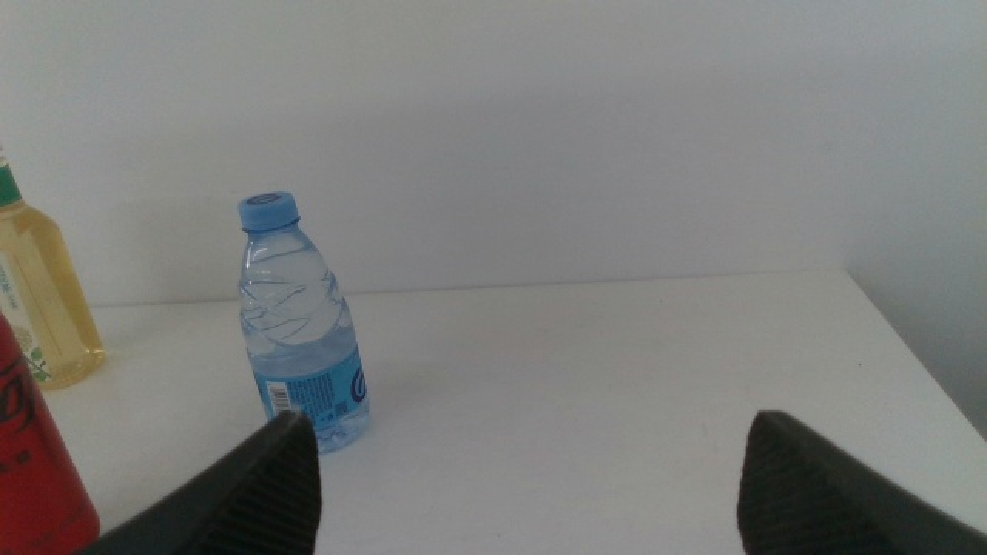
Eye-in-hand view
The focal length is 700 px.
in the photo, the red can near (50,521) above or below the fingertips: below
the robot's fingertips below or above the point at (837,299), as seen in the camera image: below
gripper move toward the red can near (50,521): 8.8 inches to the left, 6.3 inches down and 6.9 inches forward
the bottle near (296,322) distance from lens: 16.0 inches
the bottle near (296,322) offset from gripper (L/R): 4.8 inches to the left
